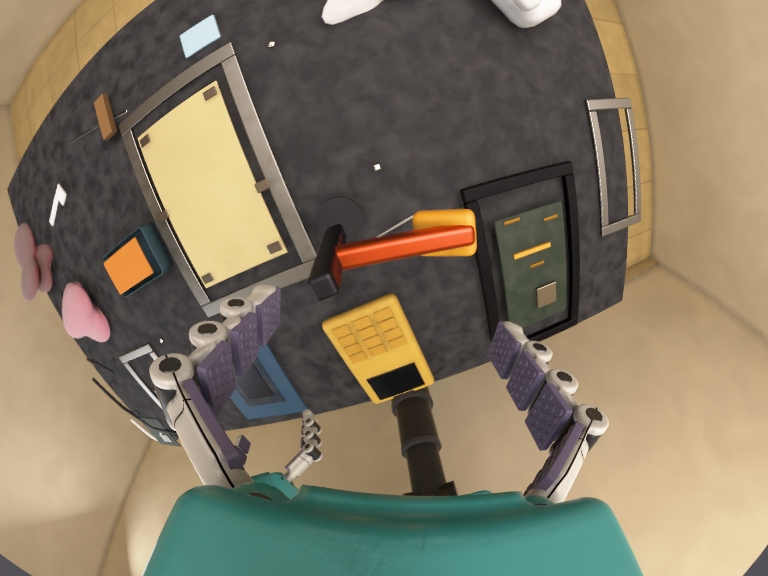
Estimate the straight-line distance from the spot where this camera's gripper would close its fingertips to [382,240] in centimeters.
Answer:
19.8

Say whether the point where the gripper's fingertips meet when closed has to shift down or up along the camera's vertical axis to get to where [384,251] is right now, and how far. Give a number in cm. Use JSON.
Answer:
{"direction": "up", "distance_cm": 6.1}

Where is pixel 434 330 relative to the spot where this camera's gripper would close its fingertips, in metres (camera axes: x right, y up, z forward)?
(0.118, -0.083, 0.535)

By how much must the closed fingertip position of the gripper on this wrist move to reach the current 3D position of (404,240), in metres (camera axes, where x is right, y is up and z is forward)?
(0.020, 0.073, 0.181)

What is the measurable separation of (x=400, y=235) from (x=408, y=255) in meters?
0.025

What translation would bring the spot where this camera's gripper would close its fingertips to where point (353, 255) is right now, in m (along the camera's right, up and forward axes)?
(-0.038, 0.056, 0.183)

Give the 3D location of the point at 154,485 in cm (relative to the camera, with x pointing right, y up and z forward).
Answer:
(-157.9, -135.9, 120.8)

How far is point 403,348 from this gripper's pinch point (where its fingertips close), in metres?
0.534

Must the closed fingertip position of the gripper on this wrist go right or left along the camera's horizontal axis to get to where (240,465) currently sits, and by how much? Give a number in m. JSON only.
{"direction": "left", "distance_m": 0.037}

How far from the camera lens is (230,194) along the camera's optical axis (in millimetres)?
483

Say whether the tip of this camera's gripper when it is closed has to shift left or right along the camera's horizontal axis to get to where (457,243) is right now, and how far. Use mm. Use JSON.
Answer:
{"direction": "right", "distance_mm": 85}

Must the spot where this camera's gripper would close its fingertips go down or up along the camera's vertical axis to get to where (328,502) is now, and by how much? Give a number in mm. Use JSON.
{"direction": "down", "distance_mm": 17}

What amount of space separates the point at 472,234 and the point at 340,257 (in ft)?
0.521

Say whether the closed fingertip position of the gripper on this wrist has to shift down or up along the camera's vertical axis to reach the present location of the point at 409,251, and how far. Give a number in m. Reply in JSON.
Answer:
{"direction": "up", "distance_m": 0.061}

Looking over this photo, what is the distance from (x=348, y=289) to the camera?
2.017 ft

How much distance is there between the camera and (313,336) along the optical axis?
2.172ft

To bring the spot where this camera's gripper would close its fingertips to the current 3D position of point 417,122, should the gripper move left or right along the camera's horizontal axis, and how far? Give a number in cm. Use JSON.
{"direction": "right", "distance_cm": 5.9}

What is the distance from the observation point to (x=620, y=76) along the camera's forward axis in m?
0.968

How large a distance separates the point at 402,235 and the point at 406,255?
0.079 feet

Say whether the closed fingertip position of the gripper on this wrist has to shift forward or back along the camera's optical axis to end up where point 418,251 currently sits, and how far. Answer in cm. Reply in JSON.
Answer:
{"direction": "forward", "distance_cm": 18.7}
